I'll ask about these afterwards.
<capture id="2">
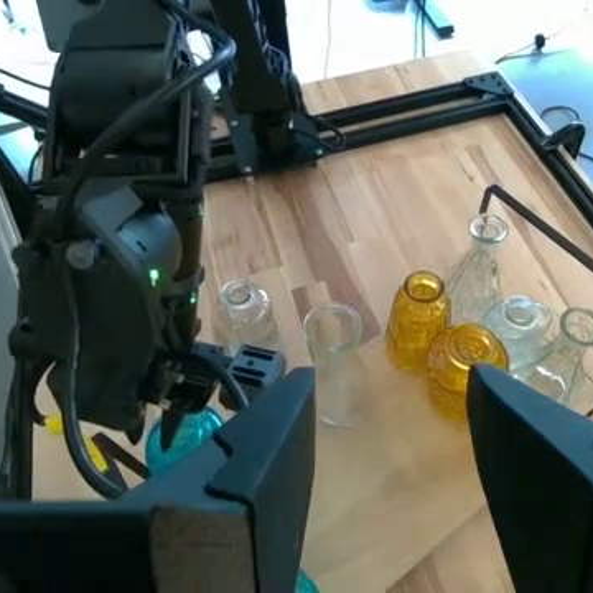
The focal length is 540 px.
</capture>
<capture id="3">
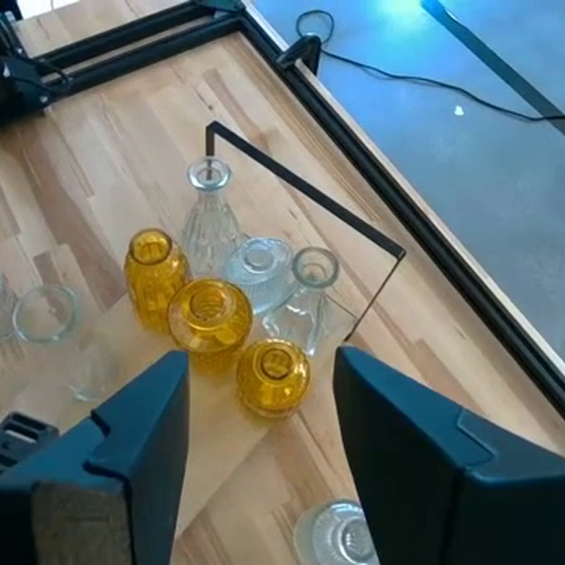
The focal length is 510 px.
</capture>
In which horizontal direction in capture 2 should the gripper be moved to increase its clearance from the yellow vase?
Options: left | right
left
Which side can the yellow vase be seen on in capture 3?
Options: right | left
left
